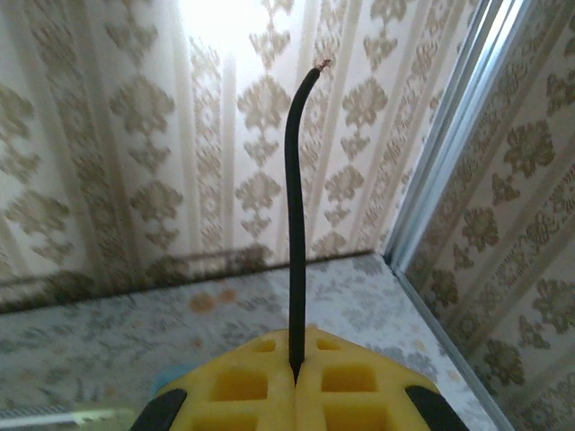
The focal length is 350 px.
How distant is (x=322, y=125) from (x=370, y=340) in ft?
1.06

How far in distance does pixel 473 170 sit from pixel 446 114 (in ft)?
0.30

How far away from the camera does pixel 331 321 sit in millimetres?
545

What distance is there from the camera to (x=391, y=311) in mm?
574

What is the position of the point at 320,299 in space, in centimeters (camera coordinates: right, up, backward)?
(4.9, -13.8, -57.5)

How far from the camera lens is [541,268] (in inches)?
17.00

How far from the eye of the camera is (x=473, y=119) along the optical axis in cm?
49.9

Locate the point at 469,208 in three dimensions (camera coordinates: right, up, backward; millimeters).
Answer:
(272, 10, -529)

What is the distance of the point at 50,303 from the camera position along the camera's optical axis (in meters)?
0.52

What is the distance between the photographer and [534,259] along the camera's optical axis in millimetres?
440

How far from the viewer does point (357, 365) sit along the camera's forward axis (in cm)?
7.1

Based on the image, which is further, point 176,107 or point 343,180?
point 343,180

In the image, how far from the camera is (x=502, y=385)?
1.655 ft

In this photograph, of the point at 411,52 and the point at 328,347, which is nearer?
the point at 328,347

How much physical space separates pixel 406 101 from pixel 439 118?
0.07 m

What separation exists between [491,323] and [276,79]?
1.508ft

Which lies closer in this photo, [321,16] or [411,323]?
[321,16]

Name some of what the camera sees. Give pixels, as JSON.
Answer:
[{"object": "thin black wire", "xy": [295, 224]}]
